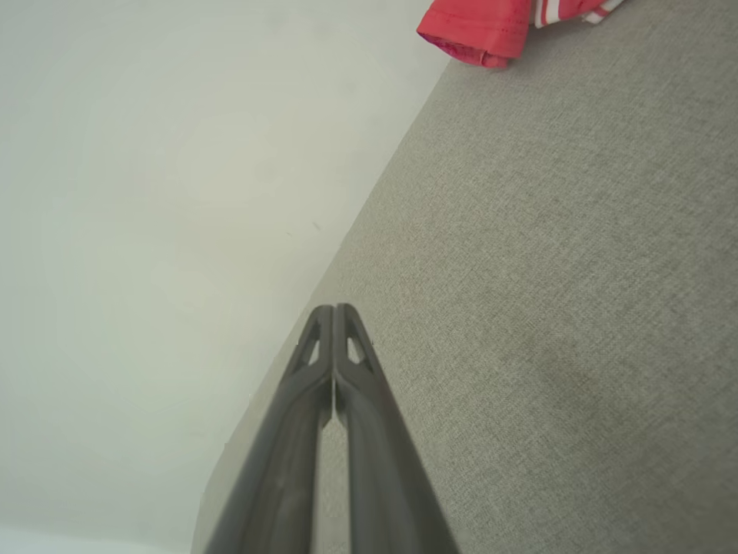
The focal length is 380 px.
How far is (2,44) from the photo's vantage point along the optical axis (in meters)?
0.43

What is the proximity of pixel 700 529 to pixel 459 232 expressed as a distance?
0.631ft

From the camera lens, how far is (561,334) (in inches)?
6.62

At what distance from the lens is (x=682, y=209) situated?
0.485ft

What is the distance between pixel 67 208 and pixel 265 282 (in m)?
0.31

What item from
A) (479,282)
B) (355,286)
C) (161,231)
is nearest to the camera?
(479,282)

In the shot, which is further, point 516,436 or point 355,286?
point 355,286

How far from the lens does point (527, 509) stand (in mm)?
151

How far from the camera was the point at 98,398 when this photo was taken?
68.4 cm

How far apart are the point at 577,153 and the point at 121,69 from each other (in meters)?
0.55

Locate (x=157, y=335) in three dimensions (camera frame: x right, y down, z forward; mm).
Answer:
(-384, 105, 660)

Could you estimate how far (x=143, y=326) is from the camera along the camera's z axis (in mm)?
647

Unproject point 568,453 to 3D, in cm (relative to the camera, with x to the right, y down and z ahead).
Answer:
(7.9, 7.0, 14.7)

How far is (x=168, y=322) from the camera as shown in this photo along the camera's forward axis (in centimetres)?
65.2

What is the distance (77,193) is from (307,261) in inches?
14.01

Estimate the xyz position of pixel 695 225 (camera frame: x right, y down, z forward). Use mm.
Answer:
(119, -19, 142)

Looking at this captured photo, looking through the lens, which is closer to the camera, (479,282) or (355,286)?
(479,282)

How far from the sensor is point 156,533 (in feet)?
2.97

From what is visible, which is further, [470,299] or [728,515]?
[470,299]

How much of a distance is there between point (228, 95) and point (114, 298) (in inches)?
15.20

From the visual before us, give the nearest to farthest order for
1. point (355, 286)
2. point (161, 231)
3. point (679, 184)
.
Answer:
point (679, 184) → point (355, 286) → point (161, 231)

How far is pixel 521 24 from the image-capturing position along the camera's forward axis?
0.779 feet

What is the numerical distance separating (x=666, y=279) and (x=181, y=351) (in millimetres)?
724
